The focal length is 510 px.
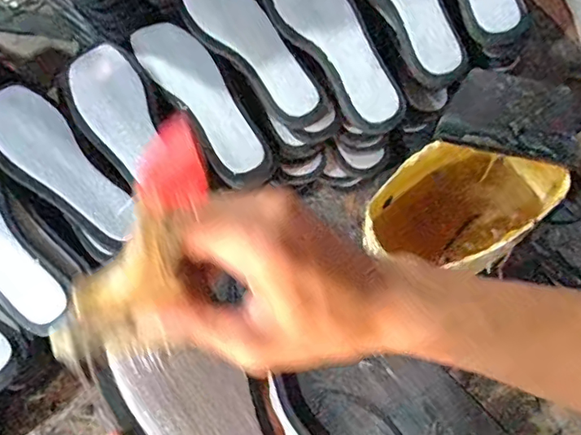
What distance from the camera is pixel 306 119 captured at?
577mm

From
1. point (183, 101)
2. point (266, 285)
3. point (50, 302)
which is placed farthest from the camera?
point (183, 101)

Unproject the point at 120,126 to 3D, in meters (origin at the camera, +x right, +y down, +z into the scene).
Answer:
(-0.181, -0.095, 0.544)

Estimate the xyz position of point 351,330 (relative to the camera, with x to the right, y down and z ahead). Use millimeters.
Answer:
(30, 55, 247)

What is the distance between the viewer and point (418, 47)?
0.598 meters

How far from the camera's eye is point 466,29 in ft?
2.002

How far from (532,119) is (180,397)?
436mm

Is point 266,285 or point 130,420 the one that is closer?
point 266,285

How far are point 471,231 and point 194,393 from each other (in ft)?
1.276

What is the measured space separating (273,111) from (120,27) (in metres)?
0.253

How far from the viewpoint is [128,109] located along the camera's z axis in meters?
0.548

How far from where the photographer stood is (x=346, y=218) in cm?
66.4

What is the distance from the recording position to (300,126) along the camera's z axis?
580 millimetres

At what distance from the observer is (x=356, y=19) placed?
0.598 metres

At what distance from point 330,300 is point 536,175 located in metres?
0.427

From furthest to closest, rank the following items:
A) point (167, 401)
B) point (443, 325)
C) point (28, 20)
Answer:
point (28, 20) > point (167, 401) > point (443, 325)

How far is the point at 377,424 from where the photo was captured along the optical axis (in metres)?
0.556

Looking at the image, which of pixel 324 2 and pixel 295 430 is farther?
pixel 324 2

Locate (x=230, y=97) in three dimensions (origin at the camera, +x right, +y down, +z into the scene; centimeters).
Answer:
(-6.6, -13.1, 57.3)

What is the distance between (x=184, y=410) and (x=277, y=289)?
113 mm

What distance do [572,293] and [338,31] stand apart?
0.411 metres

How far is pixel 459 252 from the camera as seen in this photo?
0.566 m

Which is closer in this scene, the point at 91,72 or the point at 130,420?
the point at 130,420
